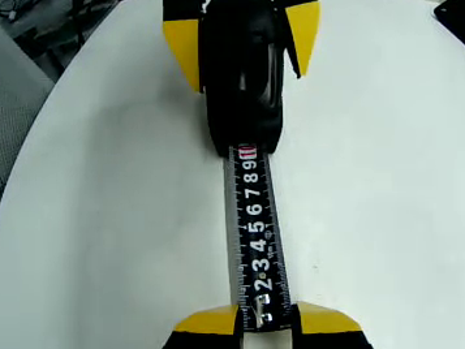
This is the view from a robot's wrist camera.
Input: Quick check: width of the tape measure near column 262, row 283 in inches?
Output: 0.9in
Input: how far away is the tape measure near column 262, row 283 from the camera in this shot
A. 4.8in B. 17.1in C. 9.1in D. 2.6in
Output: A
